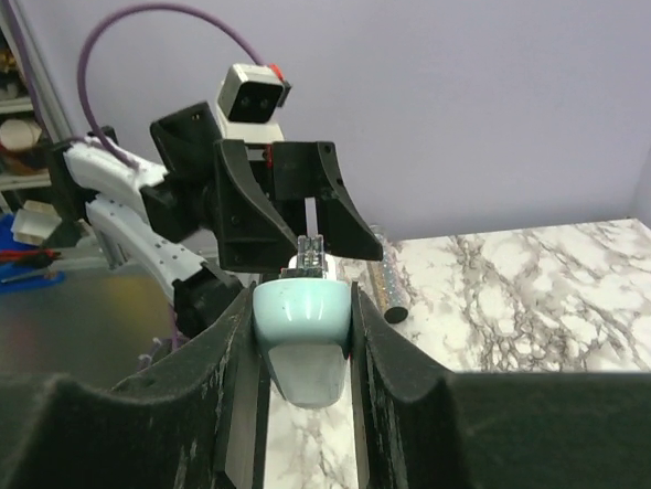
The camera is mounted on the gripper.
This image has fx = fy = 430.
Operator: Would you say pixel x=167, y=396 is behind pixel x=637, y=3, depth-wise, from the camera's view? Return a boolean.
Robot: false
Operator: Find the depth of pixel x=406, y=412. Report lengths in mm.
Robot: 45 mm
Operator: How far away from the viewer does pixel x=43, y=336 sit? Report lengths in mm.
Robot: 713 mm
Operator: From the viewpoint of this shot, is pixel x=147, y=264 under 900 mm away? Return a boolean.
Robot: true
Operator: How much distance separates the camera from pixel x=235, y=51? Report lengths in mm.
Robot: 682 mm
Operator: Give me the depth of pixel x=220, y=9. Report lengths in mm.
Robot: 644 mm
